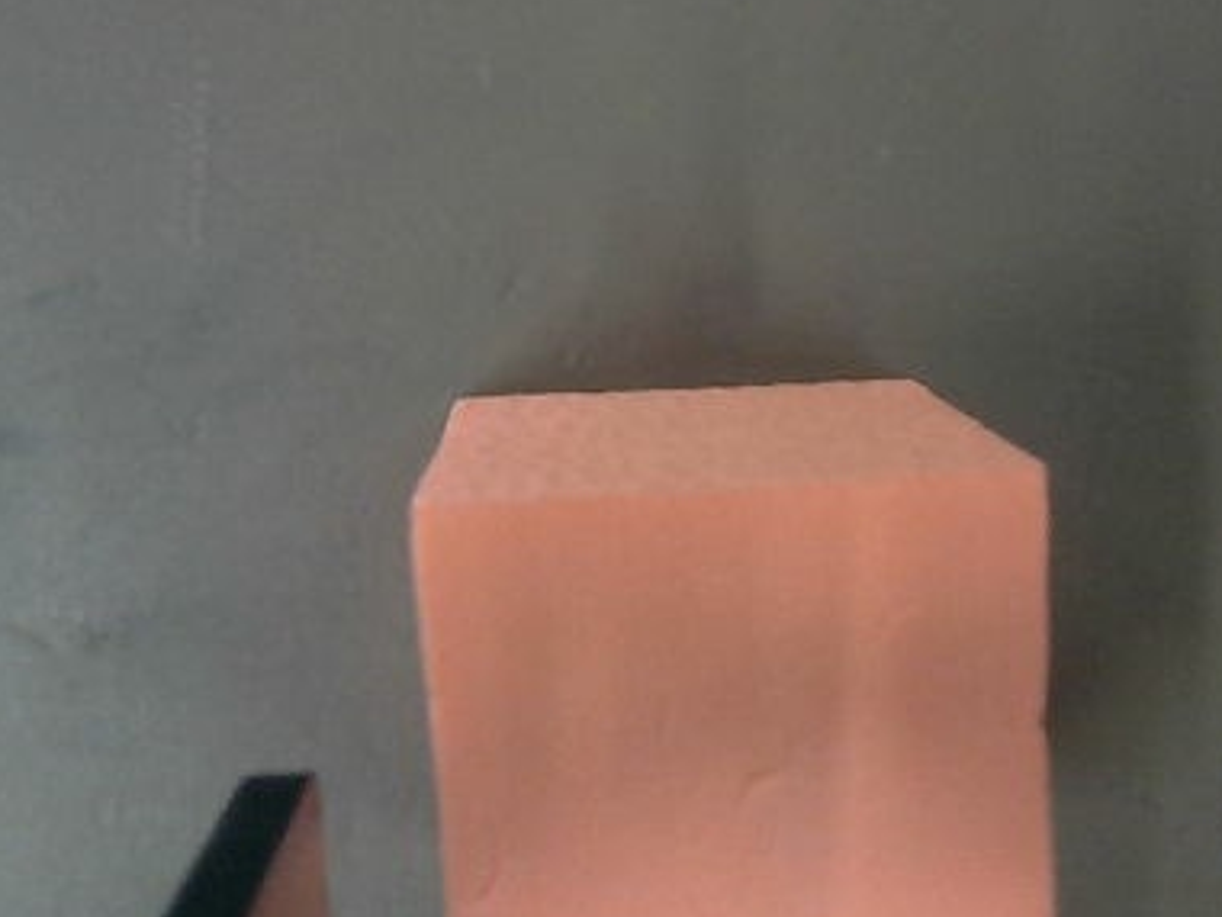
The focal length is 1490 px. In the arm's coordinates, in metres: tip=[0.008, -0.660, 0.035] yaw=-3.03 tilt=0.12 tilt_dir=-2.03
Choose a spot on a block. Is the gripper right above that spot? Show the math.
Block: at (731, 674)
Where the gripper would land: (767, 800)
Offset right in the picture ≈ -0.006 m
Offset up in the picture ≈ 0.021 m
Picture right, in the arm's axes = (cos(yaw), sin(yaw)) = (cos(-3.03), sin(-3.03)) = (-0.994, -0.111)
Picture up, in the arm's axes = (-sin(yaw), cos(yaw)) = (0.111, -0.994)
Move = offset right · picture right + offset up · picture up = -0.006 · (-0.994, -0.111) + 0.021 · (0.111, -0.994) = (0.008, -0.020) m
New position = tip + move = (0.008, -0.660) + (0.008, -0.020) = (0.016, -0.680) m
Distance to move = √(0.008² + (-0.020)²) = 0.022 m
Lined up (within 0.02 m)? 0.022 ≥ 0.02, so no
